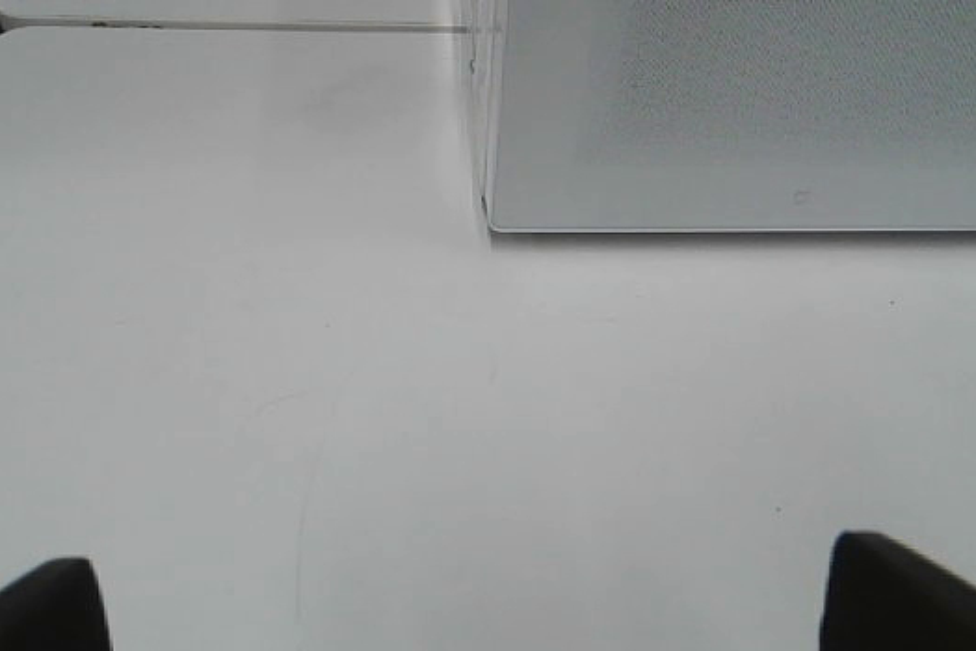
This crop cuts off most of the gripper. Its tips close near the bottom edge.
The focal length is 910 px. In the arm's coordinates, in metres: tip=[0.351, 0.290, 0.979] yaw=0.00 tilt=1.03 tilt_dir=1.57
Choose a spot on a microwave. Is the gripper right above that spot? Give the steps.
Microwave: at (770, 112)
Where the gripper would land: below the picture
Offset right in the picture ≈ 0.158 m
Offset up in the picture ≈ 0.359 m
Picture right, in the arm's axes = (cos(yaw), sin(yaw)) = (cos(0.00), sin(0.00)) = (1.000, 0.000)
Picture up, in the arm's axes = (-sin(yaw), cos(yaw)) = (0.000, 1.000)
Move = offset right × picture right + offset up × picture up = 0.158 × (1.000, 0.000) + 0.359 × (0.000, 1.000) = (0.158, 0.359) m
Goal = tip + move = (0.351, 0.290) + (0.158, 0.359) = (0.509, 0.649) m
Length of the move = √(0.158² + 0.359²) = 0.392 m
Lined up (within 0.02 m)? 0.392 ≥ 0.02, so no
